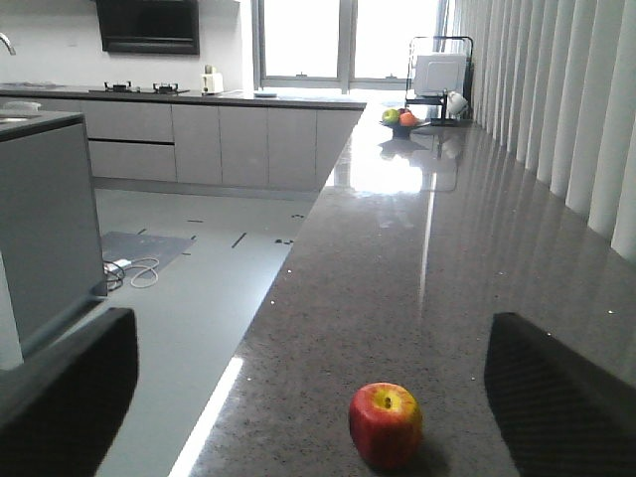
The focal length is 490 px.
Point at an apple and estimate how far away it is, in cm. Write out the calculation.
Position in the image: (385, 414)
Edges: (349, 426), (421, 426)
Span in the image = 421 − 349 = 72 px
Physical span ≈ 6.8 cm
Depth = focal length × physical span / span in the image = 490 × 6.8 / 72 = 46.3 cm
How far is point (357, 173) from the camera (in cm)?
162.4
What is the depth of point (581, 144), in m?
1.21
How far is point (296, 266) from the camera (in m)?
0.91
